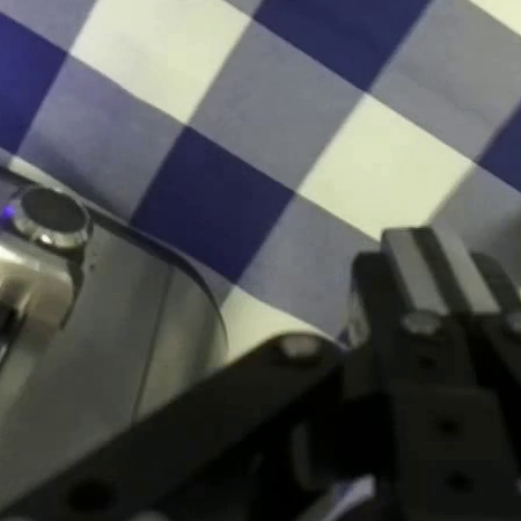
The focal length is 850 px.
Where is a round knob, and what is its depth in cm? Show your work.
Position in the image: (52, 218)
Edge pixels: (13, 205), (91, 231)
Size in pixels = √((91 − 13)² + (231 − 205)²) = 82 px
Physical size ≈ 2.2 cm
Depth = focal length × physical size / size in pixels = 850 × 2.2 / 82 = 22.8 cm
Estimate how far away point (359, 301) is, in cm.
15.1
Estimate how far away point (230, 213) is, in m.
0.289
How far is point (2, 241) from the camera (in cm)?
21.9
